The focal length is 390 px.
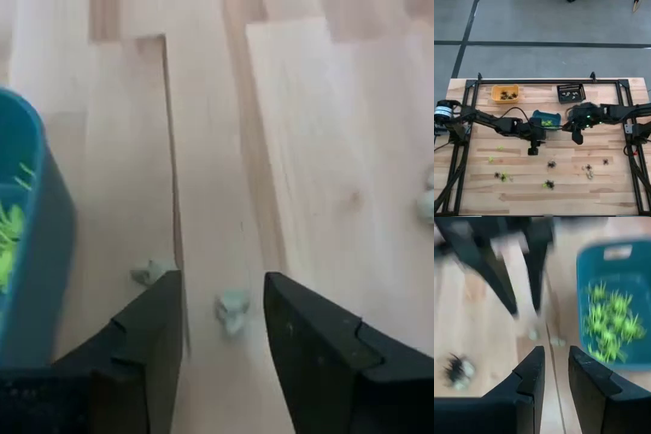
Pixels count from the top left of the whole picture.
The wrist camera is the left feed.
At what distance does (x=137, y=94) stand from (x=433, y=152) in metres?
0.14

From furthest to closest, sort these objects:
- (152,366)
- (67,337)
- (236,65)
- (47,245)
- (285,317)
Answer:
(236,65), (67,337), (47,245), (285,317), (152,366)

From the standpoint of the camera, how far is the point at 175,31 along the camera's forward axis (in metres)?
0.21

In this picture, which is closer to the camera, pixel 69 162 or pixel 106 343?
pixel 106 343

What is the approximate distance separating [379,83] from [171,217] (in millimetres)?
123

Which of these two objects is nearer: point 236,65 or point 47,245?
point 47,245

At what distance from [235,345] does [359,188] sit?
8.7 centimetres

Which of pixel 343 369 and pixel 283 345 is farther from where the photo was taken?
pixel 283 345

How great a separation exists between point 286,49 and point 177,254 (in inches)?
4.89

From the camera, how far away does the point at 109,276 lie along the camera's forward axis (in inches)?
6.40

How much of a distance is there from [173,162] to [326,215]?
2.87 inches

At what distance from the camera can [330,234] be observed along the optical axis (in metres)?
0.17

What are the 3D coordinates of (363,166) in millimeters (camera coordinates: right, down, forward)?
(66, -23, 182)

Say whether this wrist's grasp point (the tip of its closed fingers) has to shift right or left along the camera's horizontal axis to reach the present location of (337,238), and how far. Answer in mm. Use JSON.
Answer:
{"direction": "right", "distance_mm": 49}

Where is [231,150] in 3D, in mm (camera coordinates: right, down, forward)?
(7, -31, 185)

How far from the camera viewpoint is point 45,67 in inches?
8.08

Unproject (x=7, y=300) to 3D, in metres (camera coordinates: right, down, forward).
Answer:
(-0.057, 0.023, 0.103)

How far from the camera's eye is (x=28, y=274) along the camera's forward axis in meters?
0.11

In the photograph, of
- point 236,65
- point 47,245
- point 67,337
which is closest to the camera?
point 47,245

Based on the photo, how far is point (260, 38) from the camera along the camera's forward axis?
8.29 inches

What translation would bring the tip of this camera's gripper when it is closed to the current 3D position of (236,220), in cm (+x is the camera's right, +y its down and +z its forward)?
(0.6, -1.9, 6.2)

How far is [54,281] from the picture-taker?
144 mm

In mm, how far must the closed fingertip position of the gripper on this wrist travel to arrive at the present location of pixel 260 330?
53

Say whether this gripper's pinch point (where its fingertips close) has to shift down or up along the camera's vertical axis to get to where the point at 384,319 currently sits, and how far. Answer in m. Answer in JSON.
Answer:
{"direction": "down", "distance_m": 0.020}

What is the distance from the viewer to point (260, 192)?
17.7 cm

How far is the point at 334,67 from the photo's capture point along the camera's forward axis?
0.20 meters

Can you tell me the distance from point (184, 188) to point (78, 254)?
55 mm
